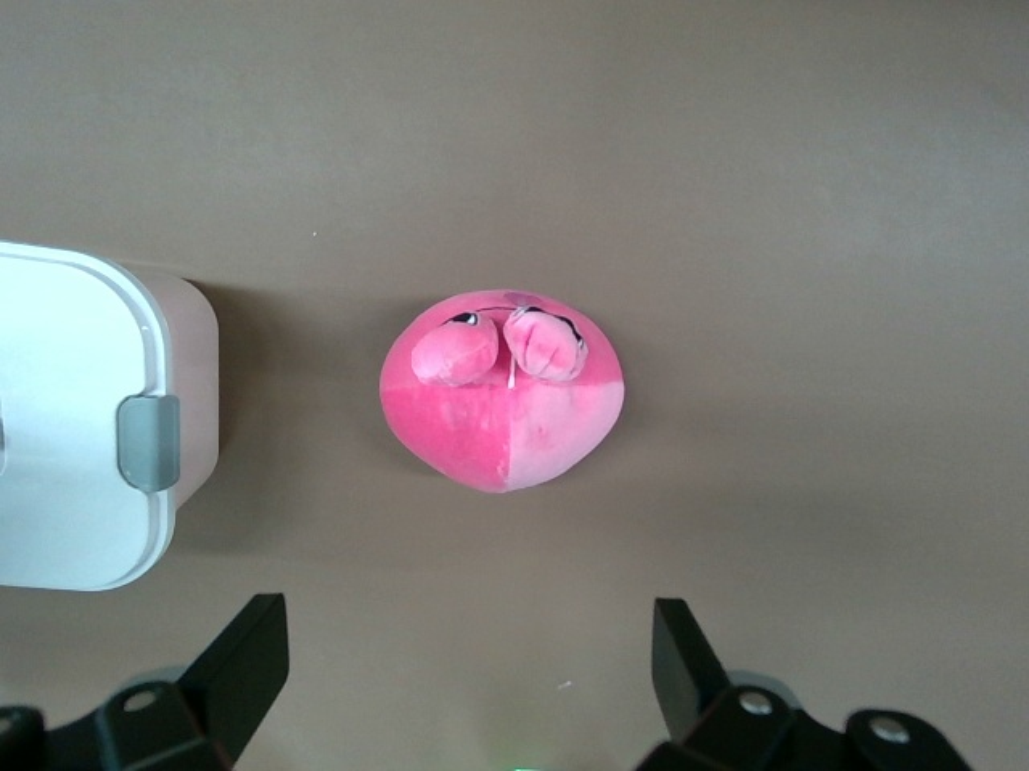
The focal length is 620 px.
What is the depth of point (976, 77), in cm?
51.1
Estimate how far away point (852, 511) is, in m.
0.59
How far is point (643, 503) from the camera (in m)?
0.59
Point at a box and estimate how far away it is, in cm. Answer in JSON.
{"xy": [95, 434], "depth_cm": 40.6}
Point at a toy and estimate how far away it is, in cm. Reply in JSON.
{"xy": [502, 397], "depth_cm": 41.5}
